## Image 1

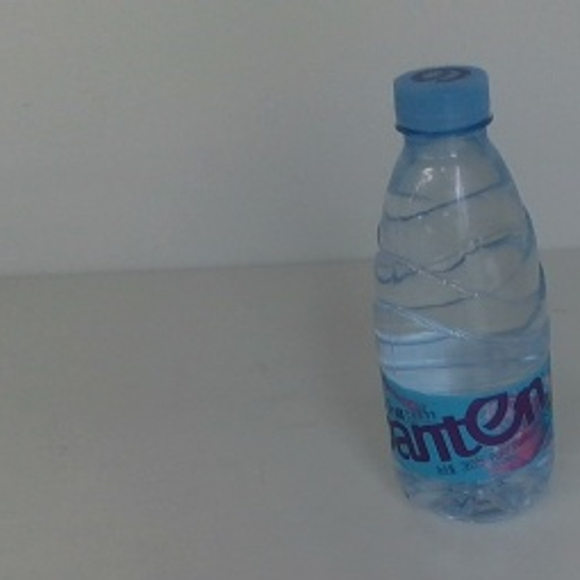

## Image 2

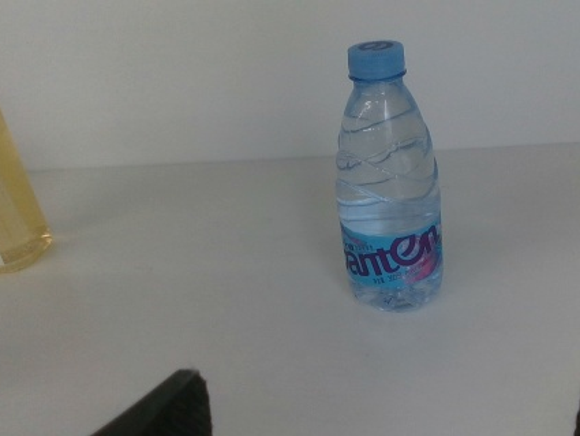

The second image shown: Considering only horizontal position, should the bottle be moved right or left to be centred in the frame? left
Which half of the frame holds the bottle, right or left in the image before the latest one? right
